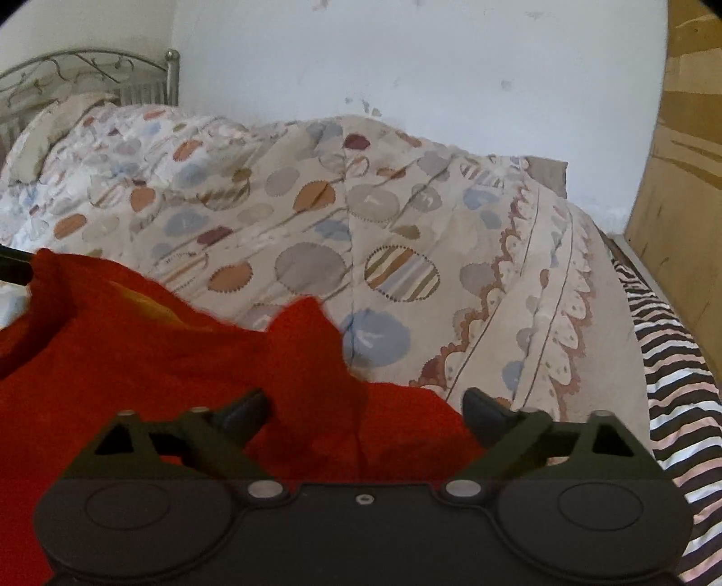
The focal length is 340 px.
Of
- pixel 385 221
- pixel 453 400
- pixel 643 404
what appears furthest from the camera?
pixel 385 221

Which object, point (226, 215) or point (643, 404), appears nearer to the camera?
point (643, 404)

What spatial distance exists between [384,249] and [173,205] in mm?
336

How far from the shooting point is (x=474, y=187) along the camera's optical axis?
47.6cm

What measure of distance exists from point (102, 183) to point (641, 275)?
1.344 metres

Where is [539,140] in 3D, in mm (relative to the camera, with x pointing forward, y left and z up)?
(1009, -638, 626)

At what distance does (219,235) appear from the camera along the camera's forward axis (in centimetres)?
37.5

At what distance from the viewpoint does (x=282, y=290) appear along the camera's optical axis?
1.021 feet

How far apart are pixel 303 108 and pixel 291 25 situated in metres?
0.426

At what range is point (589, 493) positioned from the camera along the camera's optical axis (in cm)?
4.6

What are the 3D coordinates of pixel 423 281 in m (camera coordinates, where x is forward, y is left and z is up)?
(0.346, -0.060, 0.031)

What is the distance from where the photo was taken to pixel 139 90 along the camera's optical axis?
1.185 m

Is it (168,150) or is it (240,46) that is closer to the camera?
(168,150)

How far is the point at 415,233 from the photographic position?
1.300 feet

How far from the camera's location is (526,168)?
2.808 ft

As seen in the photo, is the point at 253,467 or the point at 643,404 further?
the point at 643,404

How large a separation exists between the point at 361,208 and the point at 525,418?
14.39 inches

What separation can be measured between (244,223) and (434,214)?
9.58 inches

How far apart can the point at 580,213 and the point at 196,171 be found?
2.203 feet

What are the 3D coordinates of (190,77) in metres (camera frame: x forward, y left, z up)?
(1.338, 0.960, 1.285)

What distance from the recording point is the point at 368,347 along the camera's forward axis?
0.912 feet

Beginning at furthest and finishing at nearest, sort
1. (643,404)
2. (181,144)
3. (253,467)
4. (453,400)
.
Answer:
1. (181,144)
2. (643,404)
3. (453,400)
4. (253,467)

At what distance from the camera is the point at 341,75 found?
114.1cm
